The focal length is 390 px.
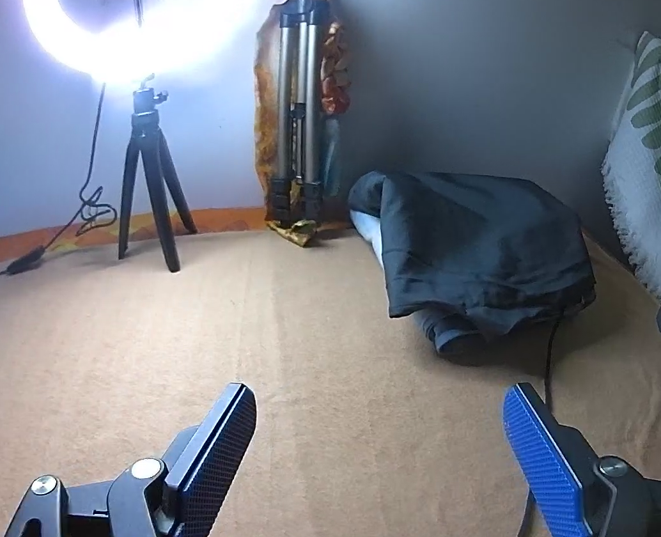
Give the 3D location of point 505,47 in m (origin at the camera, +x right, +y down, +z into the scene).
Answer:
(0.229, -0.311, 0.444)

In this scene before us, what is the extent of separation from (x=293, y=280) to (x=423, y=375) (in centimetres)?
16.1

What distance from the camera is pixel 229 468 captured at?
83 millimetres

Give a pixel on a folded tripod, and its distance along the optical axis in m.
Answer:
[298,114], 0.412 m

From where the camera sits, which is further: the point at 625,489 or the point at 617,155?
the point at 617,155

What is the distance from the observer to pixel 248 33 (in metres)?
0.388

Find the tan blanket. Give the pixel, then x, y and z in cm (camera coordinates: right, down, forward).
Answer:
[132,370], at (-16.2, 7.9, 28.2)

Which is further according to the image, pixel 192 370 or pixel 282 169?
pixel 282 169

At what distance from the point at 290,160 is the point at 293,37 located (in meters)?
0.142

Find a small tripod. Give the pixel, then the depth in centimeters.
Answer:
[151,191], 36.2 centimeters

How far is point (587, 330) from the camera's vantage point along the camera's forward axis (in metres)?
0.357

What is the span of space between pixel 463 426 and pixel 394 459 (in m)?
0.061

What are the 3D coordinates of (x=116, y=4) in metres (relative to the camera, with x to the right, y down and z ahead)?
(-0.226, -0.262, 0.286)

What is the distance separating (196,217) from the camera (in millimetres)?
486

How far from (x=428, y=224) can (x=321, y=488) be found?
0.239 m

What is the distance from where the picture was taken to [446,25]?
420 millimetres

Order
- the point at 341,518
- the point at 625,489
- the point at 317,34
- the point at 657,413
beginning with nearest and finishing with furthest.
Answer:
the point at 625,489
the point at 341,518
the point at 657,413
the point at 317,34

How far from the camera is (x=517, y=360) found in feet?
1.051

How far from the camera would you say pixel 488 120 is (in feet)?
1.661

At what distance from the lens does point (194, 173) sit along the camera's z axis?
18.75 inches
